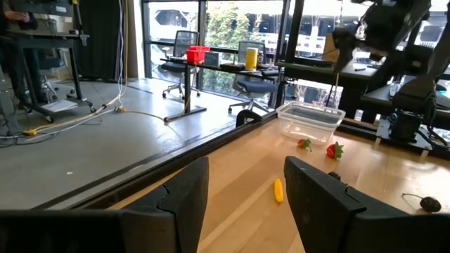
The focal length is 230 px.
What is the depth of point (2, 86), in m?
2.226
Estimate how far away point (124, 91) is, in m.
4.048
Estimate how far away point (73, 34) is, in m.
2.613
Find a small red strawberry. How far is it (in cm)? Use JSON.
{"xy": [335, 151], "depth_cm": 54.3}
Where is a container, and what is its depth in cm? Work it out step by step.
Pixel: (310, 121)
Opposite edges: (278, 116), (335, 128)
Span in pixels = sqrt((335 - 278)^2 + (128 - 116)^2) = 58 px
Physical span: about 14.6 cm
Depth = focal length * physical span / span in pixels = 230 * 14.6 / 58 = 57.9 cm
